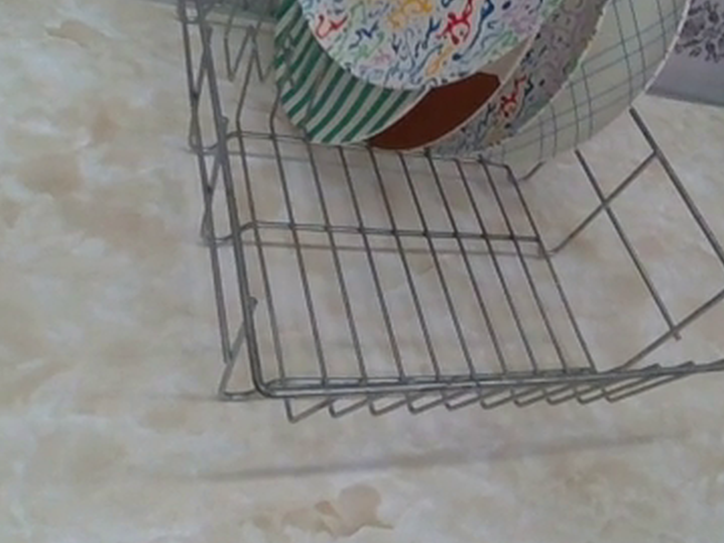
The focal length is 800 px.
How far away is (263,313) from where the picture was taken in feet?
1.645

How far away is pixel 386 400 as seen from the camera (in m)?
0.500

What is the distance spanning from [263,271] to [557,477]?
0.751 ft

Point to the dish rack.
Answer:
(537, 380)

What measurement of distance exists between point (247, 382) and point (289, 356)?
1.32 inches

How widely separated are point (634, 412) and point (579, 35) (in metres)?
0.268

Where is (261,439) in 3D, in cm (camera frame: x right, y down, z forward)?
(-5.6, 9.3, 45.3)

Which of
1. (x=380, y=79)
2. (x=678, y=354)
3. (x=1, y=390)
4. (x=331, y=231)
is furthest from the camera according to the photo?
(x=678, y=354)

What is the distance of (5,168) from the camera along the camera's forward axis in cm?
49.0

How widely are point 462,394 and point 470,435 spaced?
2.8cm

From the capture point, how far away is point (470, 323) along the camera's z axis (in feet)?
1.844

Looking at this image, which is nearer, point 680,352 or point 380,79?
point 380,79

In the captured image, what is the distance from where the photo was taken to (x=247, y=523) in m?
0.423

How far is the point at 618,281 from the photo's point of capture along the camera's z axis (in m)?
0.650

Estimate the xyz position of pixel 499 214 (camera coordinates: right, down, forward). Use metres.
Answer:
(0.111, -0.046, 0.643)

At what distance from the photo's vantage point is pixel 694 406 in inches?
23.64

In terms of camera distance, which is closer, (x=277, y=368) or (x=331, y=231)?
(x=277, y=368)

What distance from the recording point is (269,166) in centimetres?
57.7
